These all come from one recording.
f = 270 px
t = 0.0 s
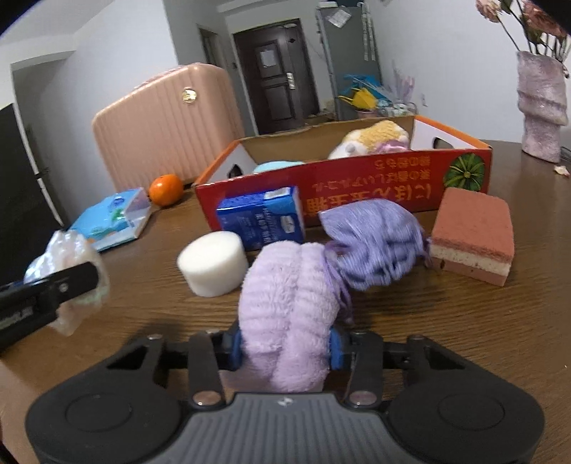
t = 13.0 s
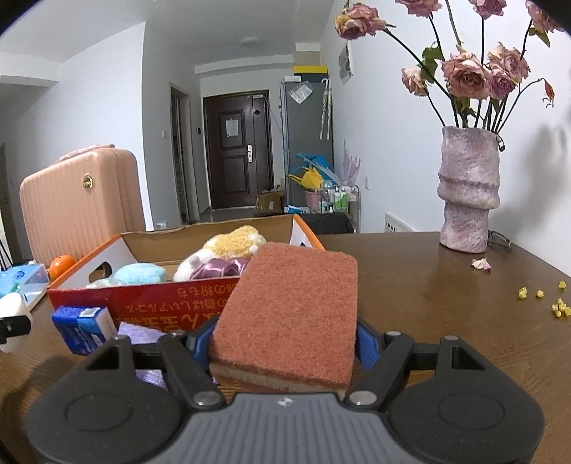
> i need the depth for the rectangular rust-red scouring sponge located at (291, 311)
12.4 cm
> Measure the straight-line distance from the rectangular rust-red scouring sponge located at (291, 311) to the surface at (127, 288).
18.2 cm
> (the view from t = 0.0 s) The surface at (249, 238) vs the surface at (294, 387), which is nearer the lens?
the surface at (294, 387)
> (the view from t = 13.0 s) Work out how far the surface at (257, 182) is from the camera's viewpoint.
461.3 cm
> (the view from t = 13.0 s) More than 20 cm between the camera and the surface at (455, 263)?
yes
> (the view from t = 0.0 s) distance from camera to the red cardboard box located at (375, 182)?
24.3 cm
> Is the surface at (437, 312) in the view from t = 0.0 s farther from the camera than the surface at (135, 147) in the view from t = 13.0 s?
no
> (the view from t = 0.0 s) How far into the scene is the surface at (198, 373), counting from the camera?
6.8 cm
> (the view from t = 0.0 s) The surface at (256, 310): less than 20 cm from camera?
yes
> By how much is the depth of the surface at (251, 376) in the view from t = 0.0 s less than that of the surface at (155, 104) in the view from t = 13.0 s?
229.6 cm
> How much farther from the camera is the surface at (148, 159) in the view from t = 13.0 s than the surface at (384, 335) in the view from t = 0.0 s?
226.0 cm
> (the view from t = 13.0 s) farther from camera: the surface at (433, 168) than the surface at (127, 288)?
yes
